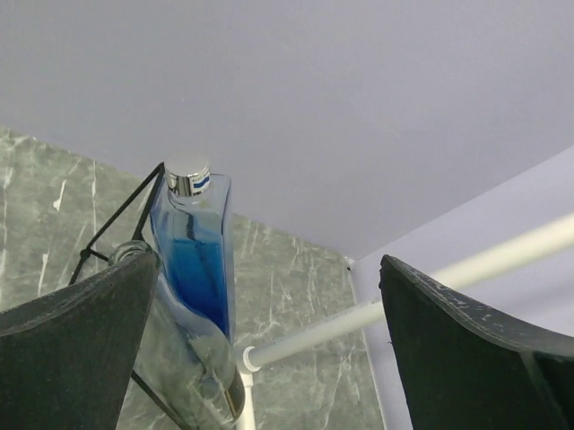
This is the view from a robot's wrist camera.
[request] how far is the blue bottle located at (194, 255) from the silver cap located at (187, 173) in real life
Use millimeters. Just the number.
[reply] 84
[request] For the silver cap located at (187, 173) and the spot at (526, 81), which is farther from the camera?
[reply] spot at (526, 81)
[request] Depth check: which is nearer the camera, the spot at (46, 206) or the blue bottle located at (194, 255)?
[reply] blue bottle located at (194, 255)
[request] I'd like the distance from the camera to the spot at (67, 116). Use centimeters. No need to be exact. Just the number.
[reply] 49
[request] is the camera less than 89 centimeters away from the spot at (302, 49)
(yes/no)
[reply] Yes.
